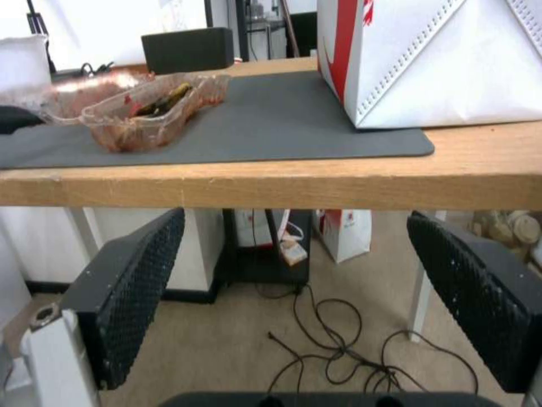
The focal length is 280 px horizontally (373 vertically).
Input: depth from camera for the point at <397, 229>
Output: Approximately 154.2 cm.
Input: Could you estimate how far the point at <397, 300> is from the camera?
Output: About 116.2 cm from the camera.
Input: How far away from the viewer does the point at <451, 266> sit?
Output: About 9.4 cm from the camera.
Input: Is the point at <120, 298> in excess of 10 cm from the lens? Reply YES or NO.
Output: NO
